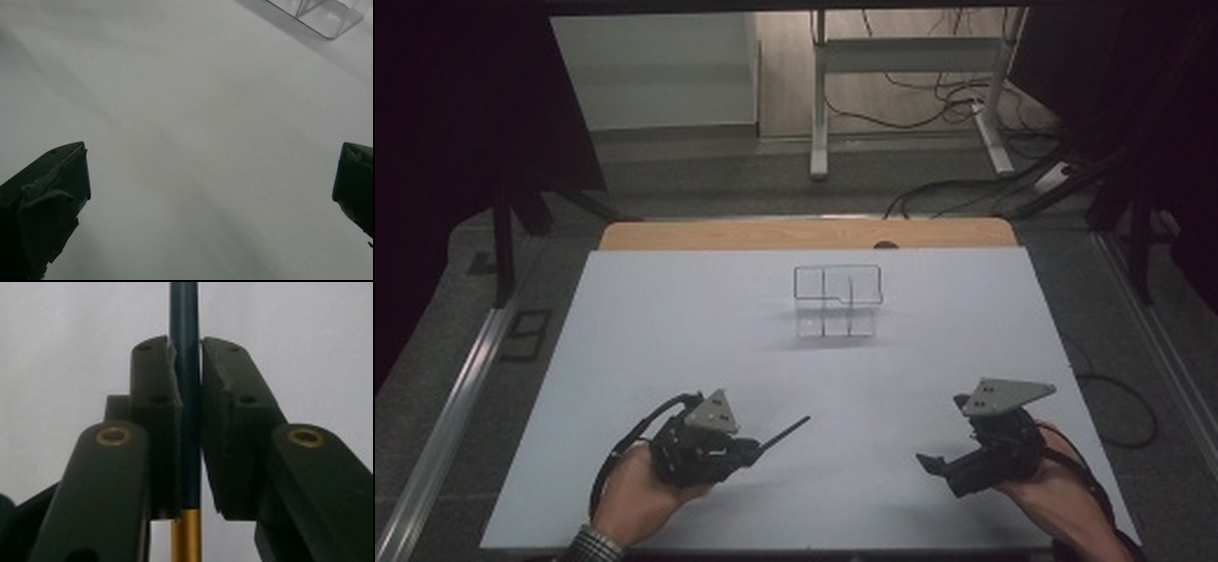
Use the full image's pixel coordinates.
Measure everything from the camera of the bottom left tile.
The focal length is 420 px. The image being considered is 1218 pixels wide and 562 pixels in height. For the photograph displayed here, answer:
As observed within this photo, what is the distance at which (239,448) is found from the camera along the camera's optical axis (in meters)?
0.087

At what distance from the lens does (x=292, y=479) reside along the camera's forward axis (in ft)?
0.236

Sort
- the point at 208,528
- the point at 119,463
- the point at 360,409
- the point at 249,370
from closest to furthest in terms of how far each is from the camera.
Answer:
the point at 119,463 < the point at 249,370 < the point at 208,528 < the point at 360,409

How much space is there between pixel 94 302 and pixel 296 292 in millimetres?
96

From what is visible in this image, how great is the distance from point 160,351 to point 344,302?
13.3 cm

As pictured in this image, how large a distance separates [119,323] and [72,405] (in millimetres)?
43

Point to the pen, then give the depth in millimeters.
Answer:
[183,288], 120 millimeters

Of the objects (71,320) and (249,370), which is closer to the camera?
(249,370)

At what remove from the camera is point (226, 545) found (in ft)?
0.538

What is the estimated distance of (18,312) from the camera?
7.00 inches

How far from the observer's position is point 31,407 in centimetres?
16.7

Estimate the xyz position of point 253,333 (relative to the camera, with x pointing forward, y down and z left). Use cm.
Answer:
(19.3, -4.0, -3.0)

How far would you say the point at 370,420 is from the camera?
0.623 ft

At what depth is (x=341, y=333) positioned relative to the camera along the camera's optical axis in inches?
7.92

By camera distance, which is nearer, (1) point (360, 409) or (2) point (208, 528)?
(2) point (208, 528)

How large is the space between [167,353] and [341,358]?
0.116 m

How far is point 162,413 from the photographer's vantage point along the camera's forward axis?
8.7cm

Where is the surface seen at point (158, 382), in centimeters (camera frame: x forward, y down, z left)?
(9.5, -0.9, 0.7)
